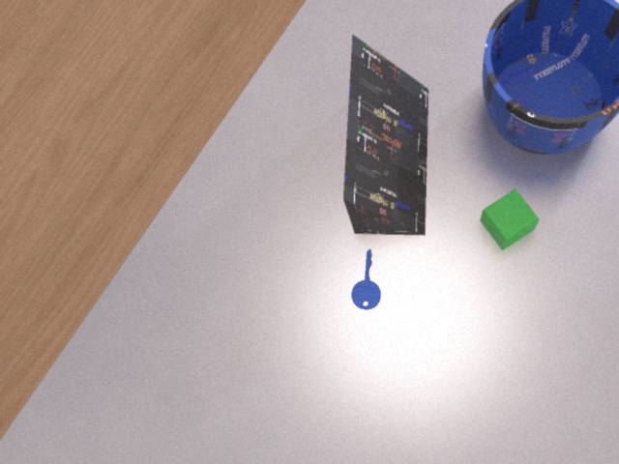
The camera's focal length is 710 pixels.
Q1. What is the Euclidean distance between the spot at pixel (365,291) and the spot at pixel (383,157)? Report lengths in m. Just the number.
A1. 0.123

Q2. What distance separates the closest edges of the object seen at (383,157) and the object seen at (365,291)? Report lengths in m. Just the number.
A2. 0.015

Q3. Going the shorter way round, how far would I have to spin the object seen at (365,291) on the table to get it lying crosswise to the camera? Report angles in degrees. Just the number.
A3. 78

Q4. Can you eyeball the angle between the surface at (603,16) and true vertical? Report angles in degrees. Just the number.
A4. 1

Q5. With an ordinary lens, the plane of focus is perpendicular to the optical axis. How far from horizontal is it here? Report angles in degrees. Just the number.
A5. 18

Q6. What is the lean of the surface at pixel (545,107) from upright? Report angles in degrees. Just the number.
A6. 90

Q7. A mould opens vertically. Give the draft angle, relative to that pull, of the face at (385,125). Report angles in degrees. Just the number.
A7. 32

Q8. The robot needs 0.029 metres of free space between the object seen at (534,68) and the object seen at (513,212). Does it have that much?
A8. yes

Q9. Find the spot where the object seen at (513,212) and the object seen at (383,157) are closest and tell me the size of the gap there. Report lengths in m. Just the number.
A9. 0.049

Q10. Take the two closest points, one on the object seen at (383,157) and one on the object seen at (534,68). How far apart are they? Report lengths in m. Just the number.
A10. 0.054

